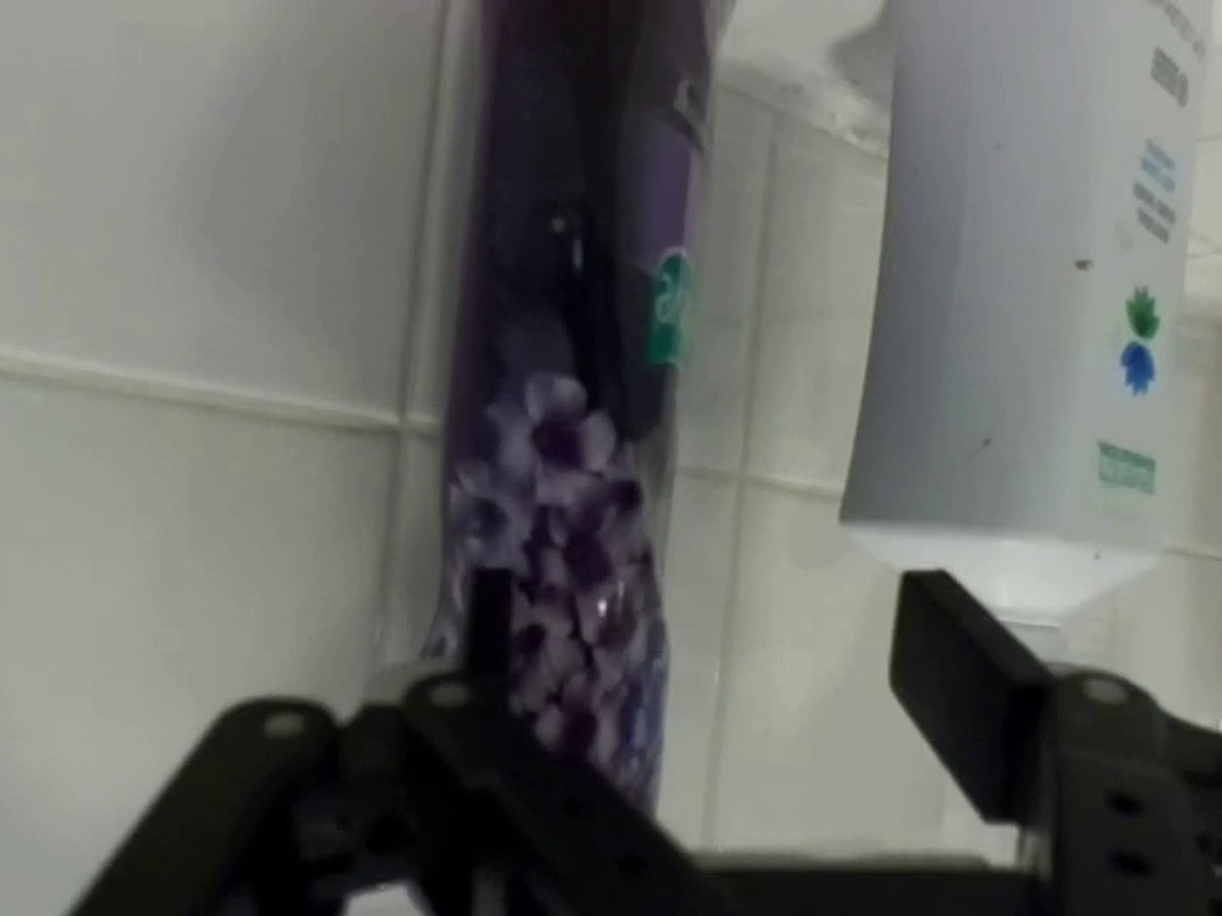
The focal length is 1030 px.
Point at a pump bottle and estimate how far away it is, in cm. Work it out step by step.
Pixel: (1024, 281)
Opposite edges: (877, 308), (1178, 329)
Size in pixels = √((1178 − 877)² + (329 − 308)²) = 302 px
Actual size ≈ 6.2 cm
Distance from the camera = focal length × actual size / size in pixels = 1030 × 6.2 / 302 = 21.1 cm
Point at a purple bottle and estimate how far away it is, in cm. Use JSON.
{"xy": [568, 477], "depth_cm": 17.5}
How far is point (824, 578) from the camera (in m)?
0.32
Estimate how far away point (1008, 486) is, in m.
0.20
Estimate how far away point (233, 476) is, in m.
0.21
